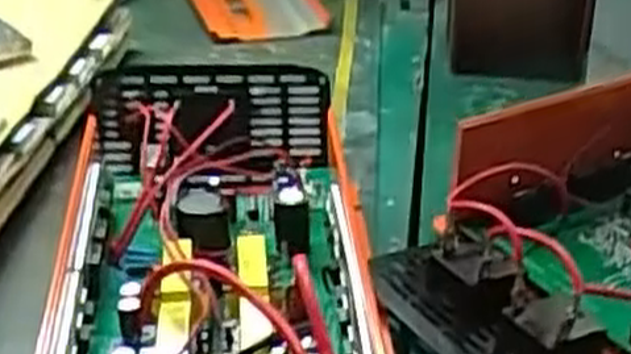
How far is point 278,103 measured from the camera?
58.8 centimetres

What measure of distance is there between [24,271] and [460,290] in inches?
8.51

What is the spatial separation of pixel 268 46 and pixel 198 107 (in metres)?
0.209

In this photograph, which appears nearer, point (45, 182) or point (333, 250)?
point (333, 250)

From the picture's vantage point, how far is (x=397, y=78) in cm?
77.1

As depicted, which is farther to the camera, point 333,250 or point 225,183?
point 225,183

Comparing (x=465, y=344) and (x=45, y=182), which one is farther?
(x=45, y=182)

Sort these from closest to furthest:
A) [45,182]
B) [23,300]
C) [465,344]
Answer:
[465,344], [23,300], [45,182]

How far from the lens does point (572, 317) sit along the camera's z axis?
0.432 meters

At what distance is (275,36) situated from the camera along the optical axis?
30.14 inches

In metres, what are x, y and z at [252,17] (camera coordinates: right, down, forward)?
(-0.046, -0.118, 0.798)

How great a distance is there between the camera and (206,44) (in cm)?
79.4

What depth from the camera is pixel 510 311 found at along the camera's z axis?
1.501 ft

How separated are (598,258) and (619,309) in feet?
0.209

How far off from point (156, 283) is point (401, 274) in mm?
123

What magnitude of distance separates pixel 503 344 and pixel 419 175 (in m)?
0.186

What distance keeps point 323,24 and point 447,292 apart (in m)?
0.335

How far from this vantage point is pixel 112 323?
0.469 m

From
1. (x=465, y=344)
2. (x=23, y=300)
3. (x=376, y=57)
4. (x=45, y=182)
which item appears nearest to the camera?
(x=465, y=344)

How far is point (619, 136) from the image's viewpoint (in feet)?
1.903

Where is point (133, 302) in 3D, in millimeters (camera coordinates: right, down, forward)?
(-78, 54, 465)

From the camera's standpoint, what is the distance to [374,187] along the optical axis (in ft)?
1.974

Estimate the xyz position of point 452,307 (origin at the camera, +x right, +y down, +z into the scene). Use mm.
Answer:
(63, 61, 481)
